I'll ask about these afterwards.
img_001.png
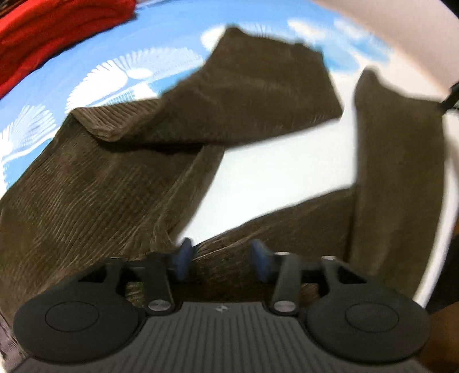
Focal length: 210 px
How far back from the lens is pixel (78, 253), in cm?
16.3 cm.
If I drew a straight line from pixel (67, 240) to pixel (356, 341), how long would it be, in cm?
Straight line: 23.3 cm.
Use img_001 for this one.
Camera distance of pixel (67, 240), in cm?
Roughly 16.7 cm from the viewpoint.
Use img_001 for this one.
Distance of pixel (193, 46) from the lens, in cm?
Pixel (193, 46) sits about 36.2 cm away.
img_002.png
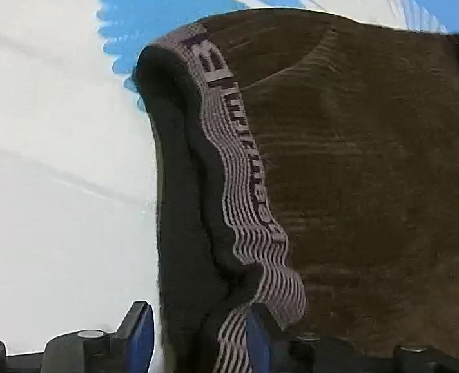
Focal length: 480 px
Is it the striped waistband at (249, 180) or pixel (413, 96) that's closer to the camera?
The striped waistband at (249, 180), it seems.
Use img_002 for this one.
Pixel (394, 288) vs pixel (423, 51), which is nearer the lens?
Pretty sure it's pixel (394, 288).
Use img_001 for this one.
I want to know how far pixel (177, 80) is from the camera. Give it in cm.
Roughly 30.3 cm.
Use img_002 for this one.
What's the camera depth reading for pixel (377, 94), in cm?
It's 33.9 cm away.
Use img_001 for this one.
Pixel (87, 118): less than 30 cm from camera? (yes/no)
Yes
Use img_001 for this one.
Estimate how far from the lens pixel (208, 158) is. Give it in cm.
Maybe 21.6 cm.
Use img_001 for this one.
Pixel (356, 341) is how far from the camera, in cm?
Roughly 3.7 cm.
